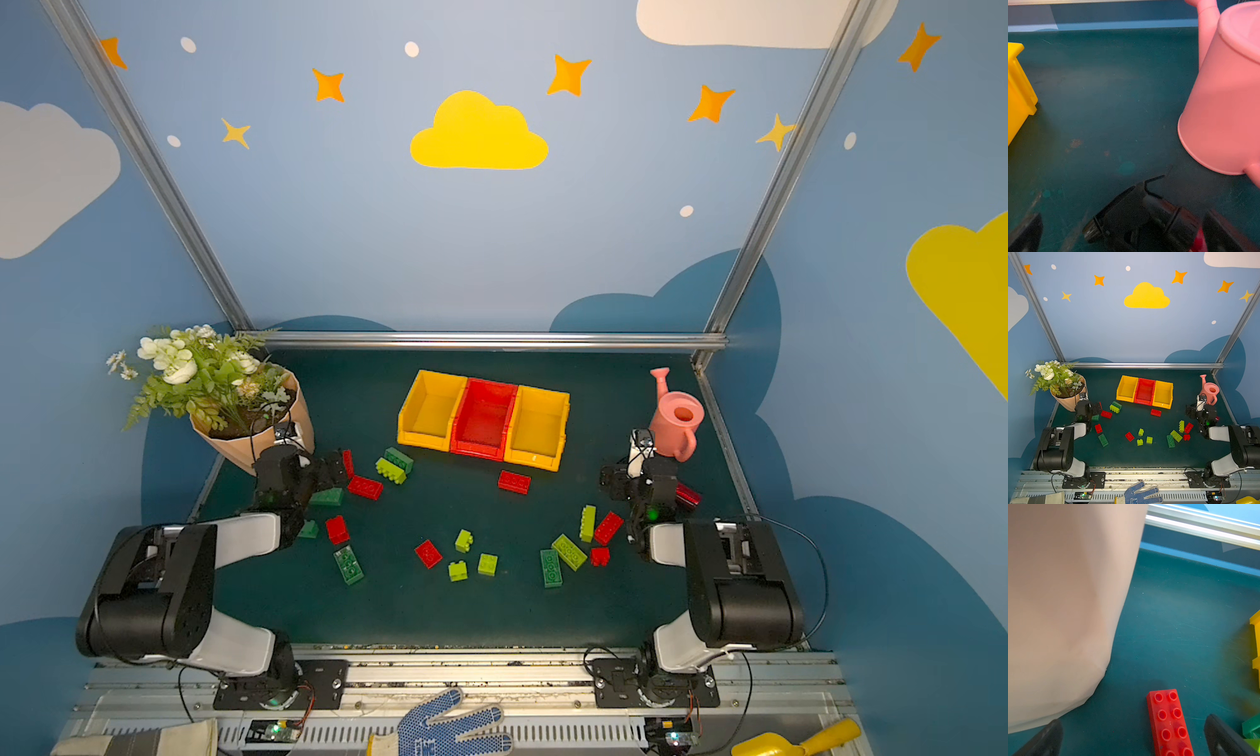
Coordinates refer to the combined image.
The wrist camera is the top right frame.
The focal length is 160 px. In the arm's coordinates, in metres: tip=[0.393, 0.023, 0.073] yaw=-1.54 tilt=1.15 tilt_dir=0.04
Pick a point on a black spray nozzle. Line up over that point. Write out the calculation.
Black spray nozzle: pixel (1134, 214)
Spot straight below the gripper: (1115, 234)
Error right in the image ≈ 0.015 m
Error up in the image ≈ 0.012 m
Image right, in the arm's axes = (cos(yaw), sin(yaw)) = (cos(-1.54), sin(-1.54)) = (0.031, -1.000)
Image up, in the arm's axes = (-sin(yaw), cos(yaw)) = (1.000, 0.031)
Move = error right * image right + error up * image up = 0.015 * (0.031, -1.000) + 0.012 * (1.000, 0.031) = (0.012, -0.015) m
Goal = tip + move = (0.393, 0.023) + (0.012, -0.015) = (0.405, 0.008) m
Distance to move = sqrt(0.012^2 + (-0.015)^2) = 0.019 m
Already lined up (within 0.02 m)? 0.019 < 0.02, so yes
